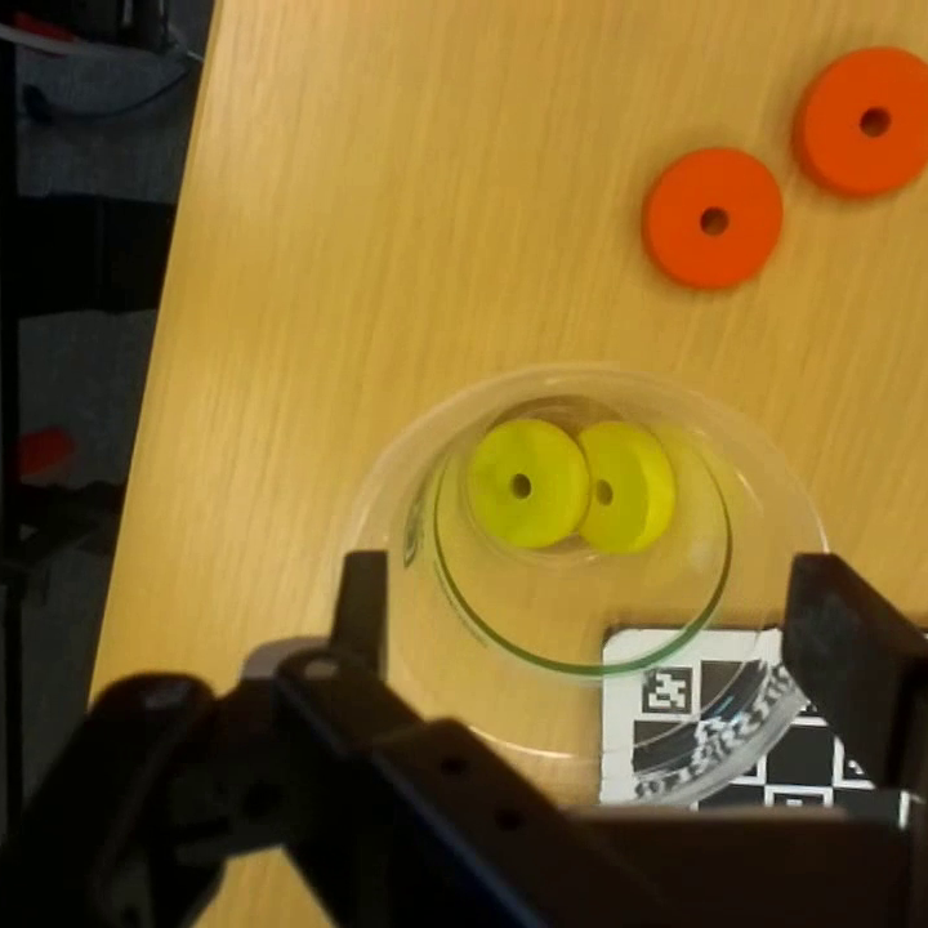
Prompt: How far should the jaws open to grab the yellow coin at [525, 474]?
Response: Looks like 1.4 inches.

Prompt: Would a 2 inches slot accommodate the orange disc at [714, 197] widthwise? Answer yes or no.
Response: Yes.

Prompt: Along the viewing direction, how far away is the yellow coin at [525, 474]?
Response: Around 10.8 inches.

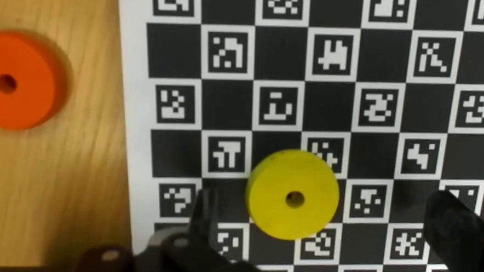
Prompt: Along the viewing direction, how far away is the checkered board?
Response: Around 6.1 inches.

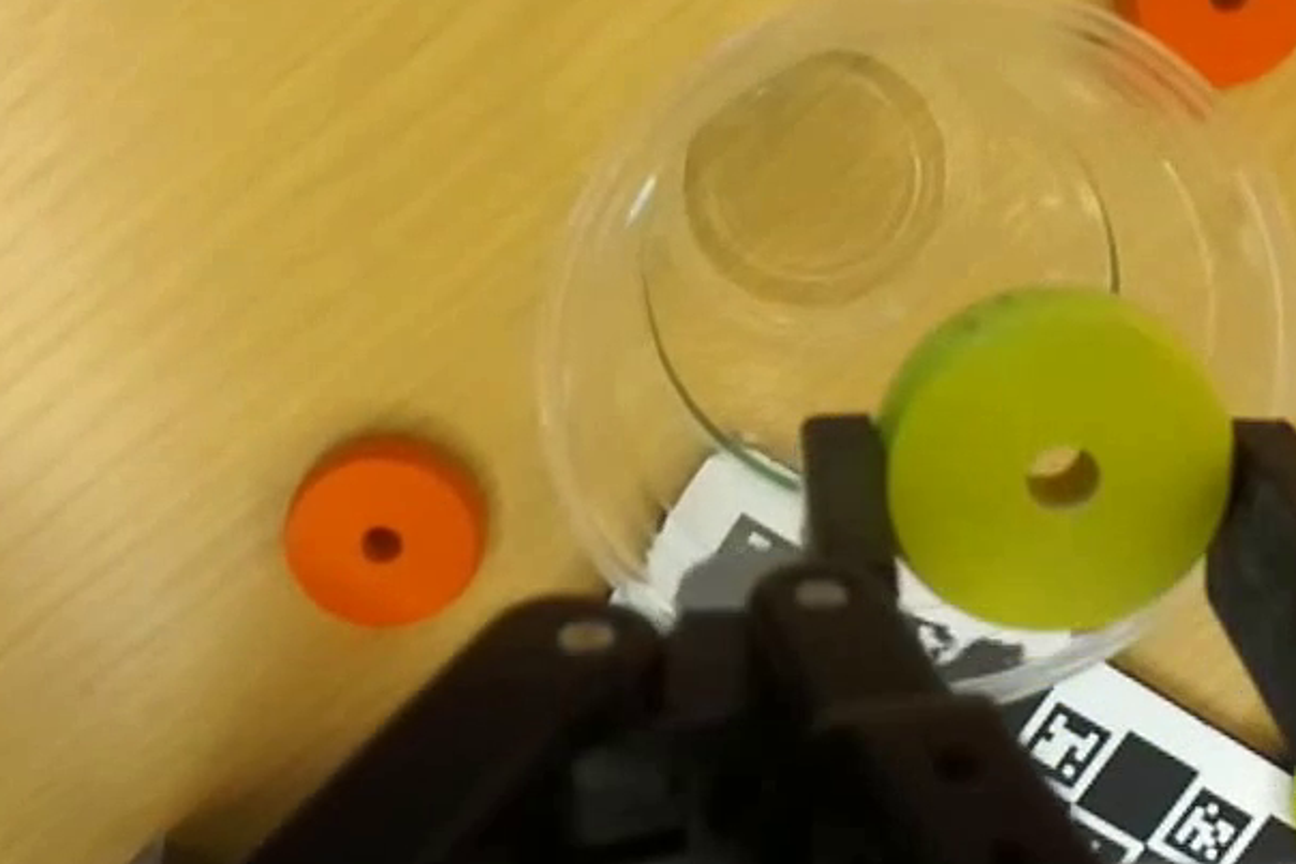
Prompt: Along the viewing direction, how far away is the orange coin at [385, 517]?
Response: Around 11.7 inches.

